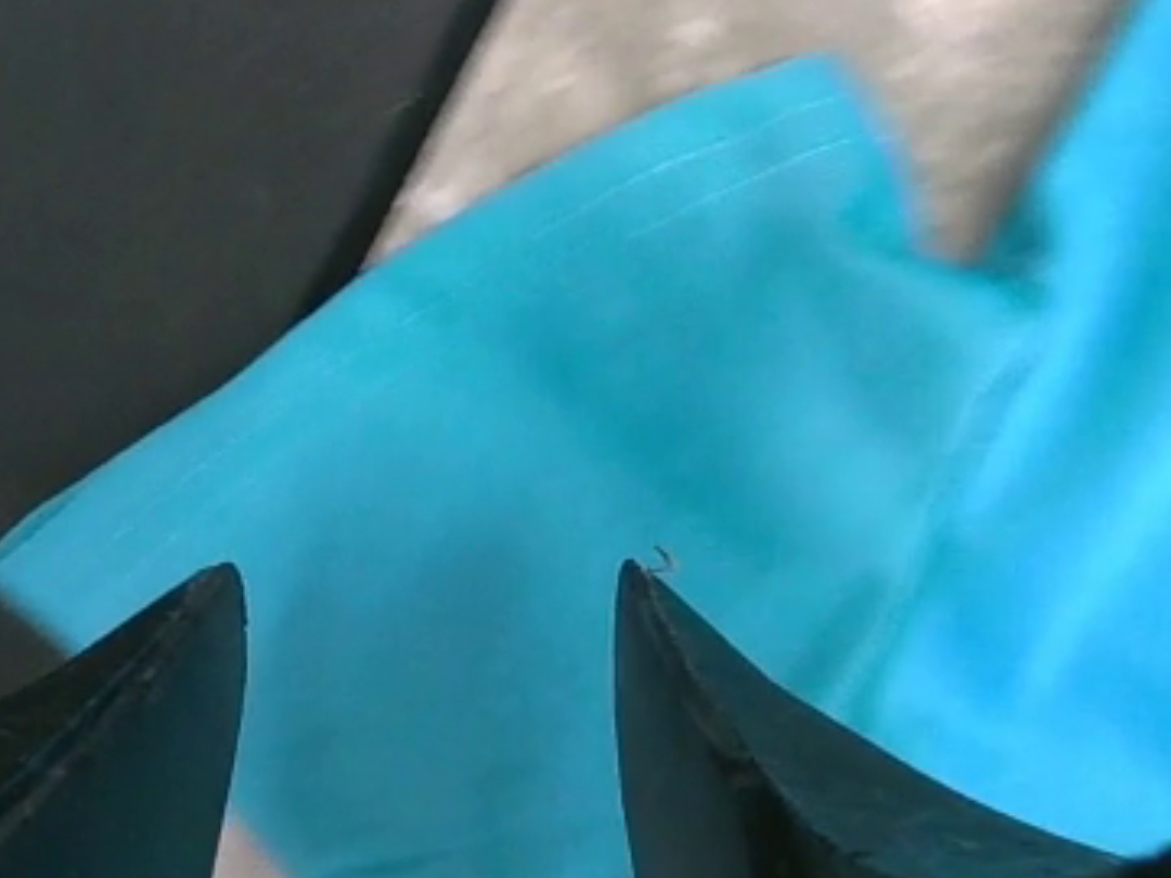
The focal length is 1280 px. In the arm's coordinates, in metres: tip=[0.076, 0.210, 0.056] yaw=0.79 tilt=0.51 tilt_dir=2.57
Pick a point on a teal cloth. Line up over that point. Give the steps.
Teal cloth: at (1104, 515)
Spot straight below the gripper: (470, 458)
Offset right in the image ≈ 0.092 m
Offset up in the image ≈ -0.005 m
Image right, in the arm's axes = (cos(yaw), sin(yaw)) = (cos(0.79), sin(0.79)) = (0.704, 0.710)
Image up, in the arm's axes = (-sin(yaw), cos(yaw)) = (-0.710, 0.704)
Move = offset right × image right + offset up × image up = 0.092 × (0.704, 0.710) + (-0.005) × (-0.710, 0.704) = (0.068, 0.062) m
Target = tip + move = (0.076, 0.210) + (0.068, 0.062) = (0.144, 0.272) m
Distance to move = √(0.068² + 0.062²) = 0.092 m
Already lined up (within 0.02 m)? 0.092 ≥ 0.02, so no
